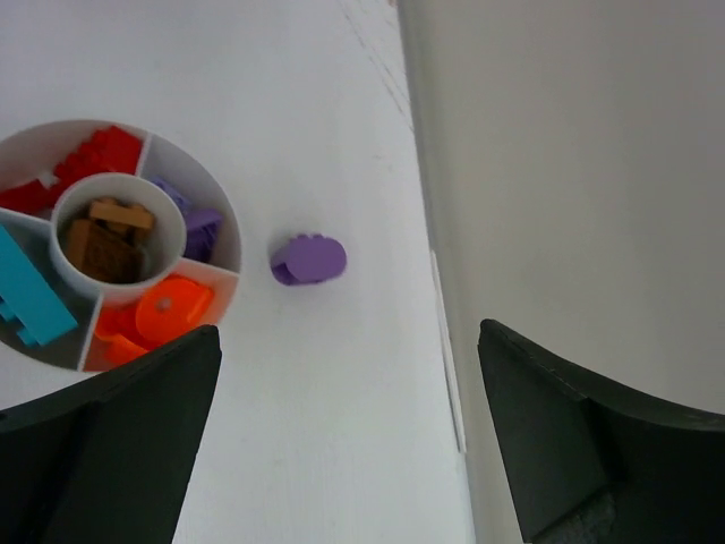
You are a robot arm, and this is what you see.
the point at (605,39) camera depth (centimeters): 40.2
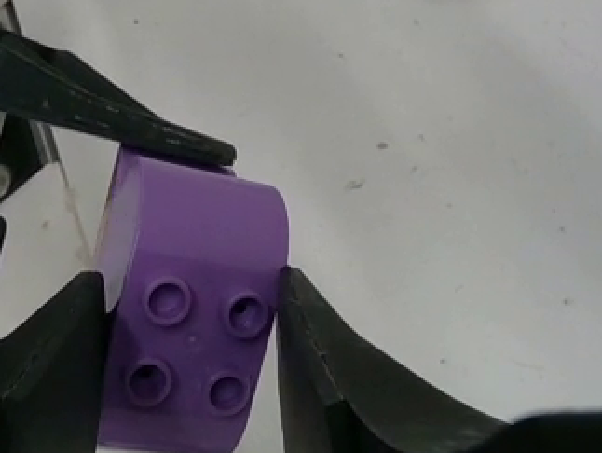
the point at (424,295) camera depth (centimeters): 38.5
